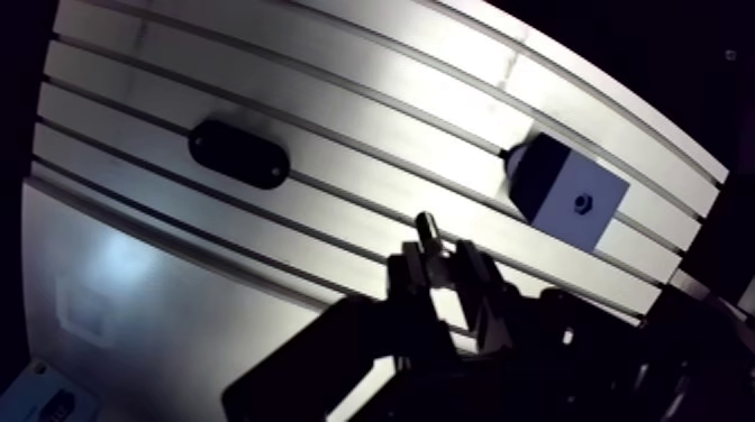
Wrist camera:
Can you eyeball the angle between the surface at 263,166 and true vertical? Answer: 71 deg.
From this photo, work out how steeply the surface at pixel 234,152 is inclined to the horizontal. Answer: 35 deg.
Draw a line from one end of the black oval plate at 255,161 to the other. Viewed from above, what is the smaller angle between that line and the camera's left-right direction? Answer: 26 deg.
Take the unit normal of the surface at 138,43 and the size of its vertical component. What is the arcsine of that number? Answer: 90 deg.
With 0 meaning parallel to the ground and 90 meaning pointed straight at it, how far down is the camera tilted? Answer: 71 deg.
